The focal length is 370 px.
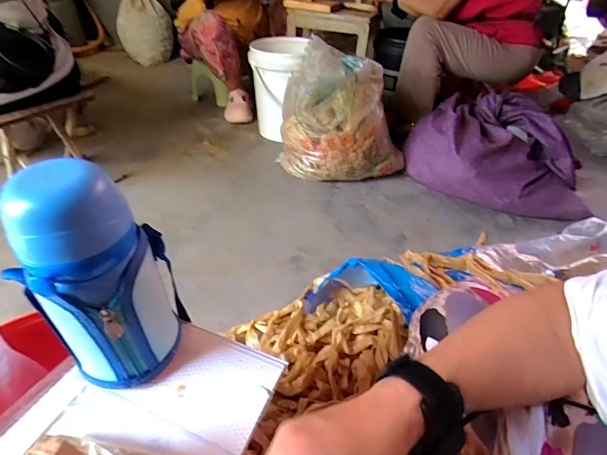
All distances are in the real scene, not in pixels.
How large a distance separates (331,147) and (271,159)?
34.6 centimetres

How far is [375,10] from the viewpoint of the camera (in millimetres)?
1481

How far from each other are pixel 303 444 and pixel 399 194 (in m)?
1.175

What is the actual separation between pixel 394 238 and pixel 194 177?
710mm

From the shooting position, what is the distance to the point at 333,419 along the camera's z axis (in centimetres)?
23.6

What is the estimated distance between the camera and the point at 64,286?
0.874 ft

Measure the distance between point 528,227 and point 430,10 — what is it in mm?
842

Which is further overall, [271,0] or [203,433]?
[271,0]

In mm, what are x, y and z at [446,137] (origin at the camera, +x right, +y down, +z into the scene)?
(460, -291, 1202)

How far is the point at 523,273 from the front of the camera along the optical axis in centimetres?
87.9

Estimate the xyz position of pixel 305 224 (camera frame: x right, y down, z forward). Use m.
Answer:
(0.007, -0.010, 1.121)

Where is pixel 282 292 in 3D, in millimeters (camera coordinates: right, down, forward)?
(-53, 164, 946)

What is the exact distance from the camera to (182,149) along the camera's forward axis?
1561mm

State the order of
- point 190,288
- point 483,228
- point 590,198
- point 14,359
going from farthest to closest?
point 590,198, point 483,228, point 190,288, point 14,359

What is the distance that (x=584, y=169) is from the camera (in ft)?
4.877

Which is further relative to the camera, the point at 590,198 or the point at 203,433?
the point at 590,198

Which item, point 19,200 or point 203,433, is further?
point 203,433

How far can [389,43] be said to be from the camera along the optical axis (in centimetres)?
150.2

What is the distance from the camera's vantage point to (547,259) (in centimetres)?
93.5

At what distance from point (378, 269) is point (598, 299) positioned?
398 millimetres

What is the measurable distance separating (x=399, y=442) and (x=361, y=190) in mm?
1111

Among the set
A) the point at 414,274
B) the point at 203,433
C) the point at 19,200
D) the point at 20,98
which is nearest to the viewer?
the point at 19,200

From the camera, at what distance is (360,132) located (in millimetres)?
1232
